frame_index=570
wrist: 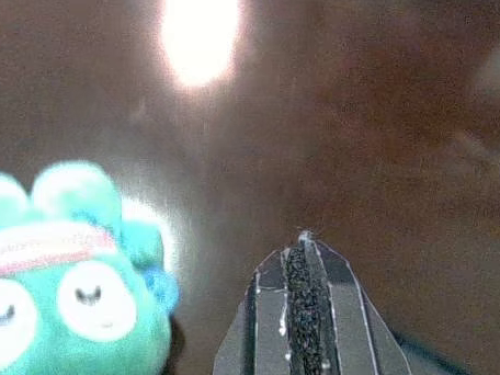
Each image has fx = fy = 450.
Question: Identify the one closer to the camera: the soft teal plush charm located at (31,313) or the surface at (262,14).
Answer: soft teal plush charm located at (31,313)

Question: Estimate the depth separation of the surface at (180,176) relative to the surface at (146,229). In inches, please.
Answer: 1.6

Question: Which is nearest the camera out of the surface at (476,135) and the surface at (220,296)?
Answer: surface at (220,296)

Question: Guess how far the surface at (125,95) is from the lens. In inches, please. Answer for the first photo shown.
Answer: 9.7

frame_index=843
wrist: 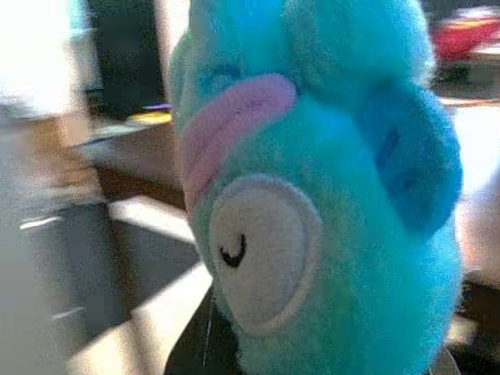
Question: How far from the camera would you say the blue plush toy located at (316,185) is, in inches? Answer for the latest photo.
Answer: 2.4

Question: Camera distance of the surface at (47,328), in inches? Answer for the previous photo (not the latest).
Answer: 4.7

